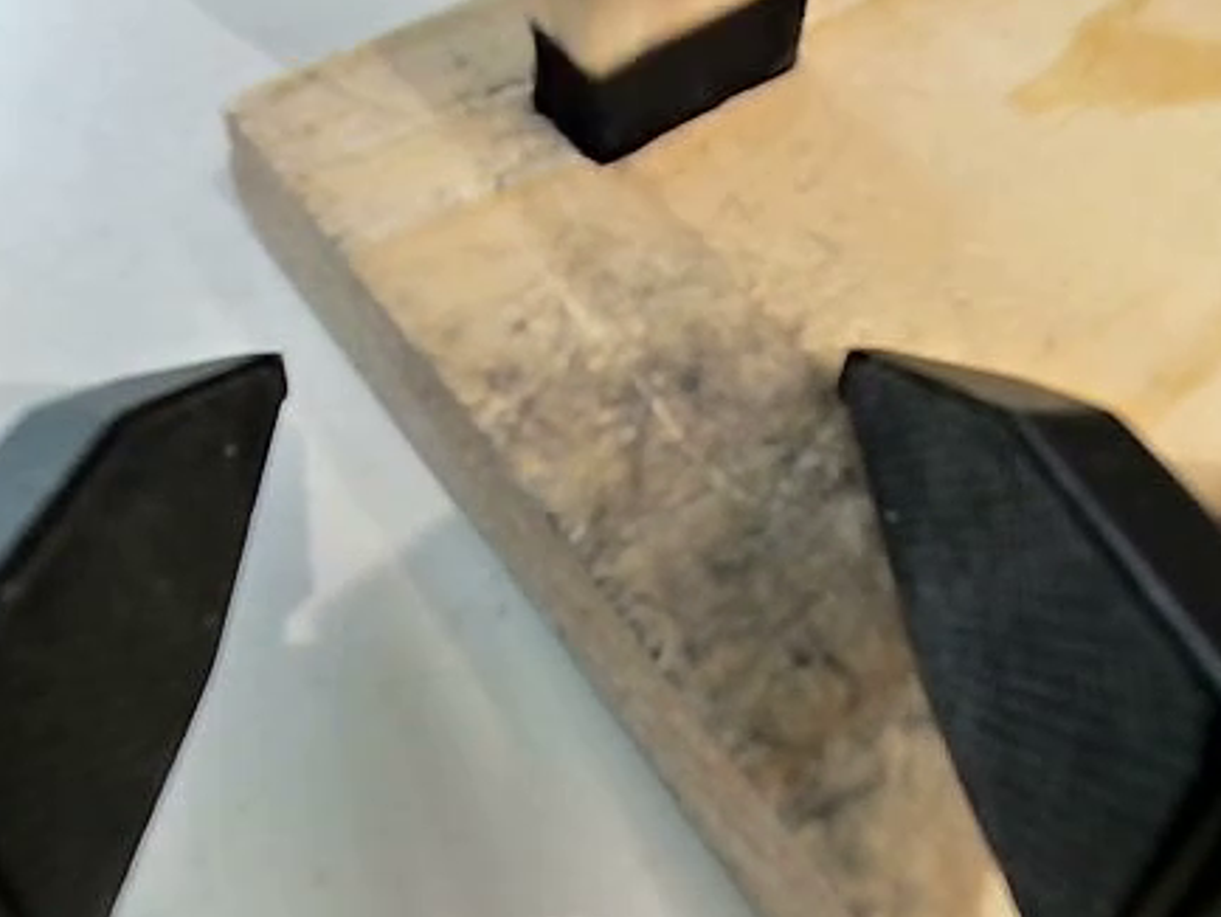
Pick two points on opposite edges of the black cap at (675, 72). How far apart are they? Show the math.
True span ≈ 3.8 cm
Opposite edges: (532, 100), (797, 49)
Span in pixels = √((797 - 532)² + (100 - 49)²) = 270 px
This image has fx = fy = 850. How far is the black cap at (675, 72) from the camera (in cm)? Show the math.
Depth = focal length × true span / span in pixels = 850 × 3.8 / 270 = 12.0 cm
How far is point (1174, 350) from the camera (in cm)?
10.6
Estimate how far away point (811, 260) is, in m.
0.109
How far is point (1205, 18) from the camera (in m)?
0.135
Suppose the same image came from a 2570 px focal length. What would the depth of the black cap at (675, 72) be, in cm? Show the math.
Depth = focal length × true span / span in pixels = 2570 × 3.8 / 270 = 36.2 cm
